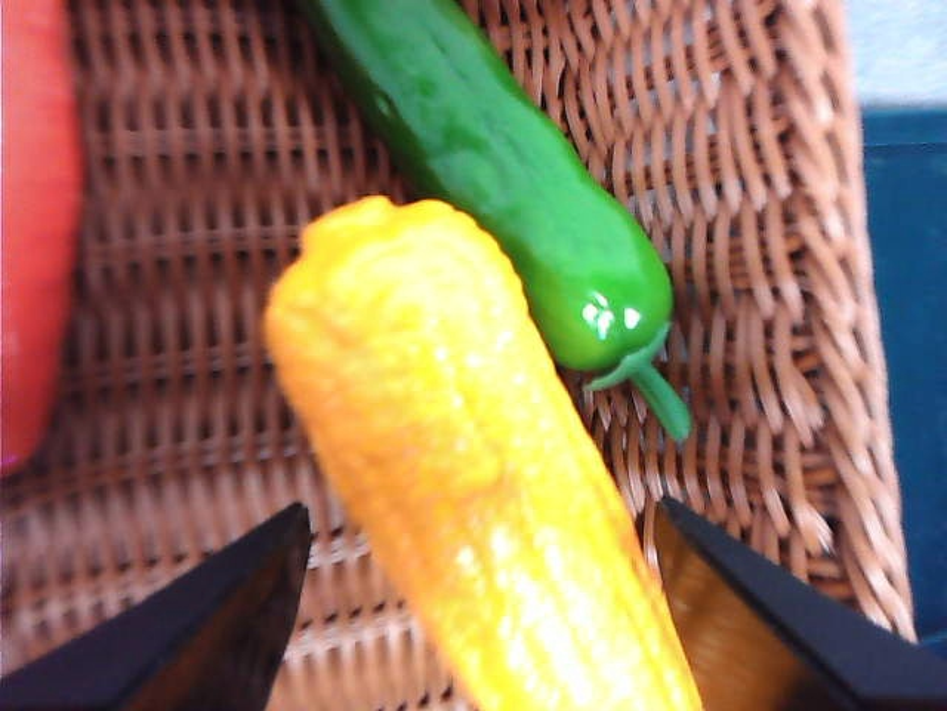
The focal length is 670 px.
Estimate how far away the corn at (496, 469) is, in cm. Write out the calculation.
Physical span: about 4.4 cm
Edge pixels: (364, 533), (583, 429)
Span in the image = sqrt((583 - 364)^2 + (533 - 429)^2) = 242 px
Distance from the camera = focal length * physical span / span in the image = 670 * 4.4 / 242 = 12.2 cm
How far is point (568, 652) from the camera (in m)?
0.116
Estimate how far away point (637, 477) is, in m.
0.163
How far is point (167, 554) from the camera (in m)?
0.147
